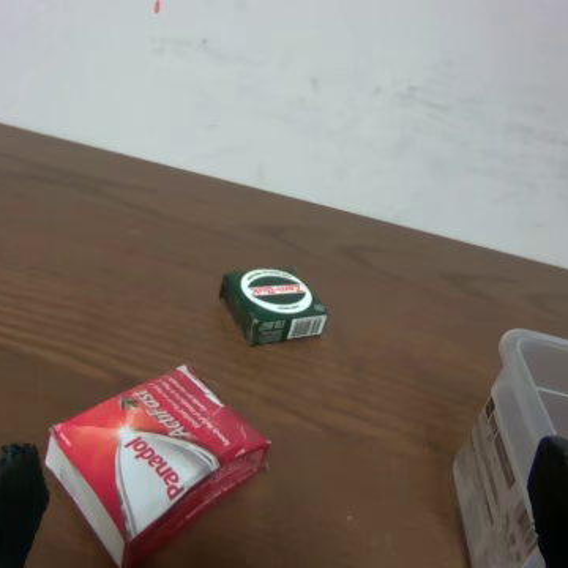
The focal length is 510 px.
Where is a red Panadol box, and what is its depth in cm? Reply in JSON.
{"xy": [156, 450], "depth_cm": 24.1}
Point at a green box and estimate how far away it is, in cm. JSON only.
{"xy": [276, 308], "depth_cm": 37.5}
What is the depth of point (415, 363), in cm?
40.3
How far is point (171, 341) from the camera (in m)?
0.36
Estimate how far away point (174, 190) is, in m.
0.57
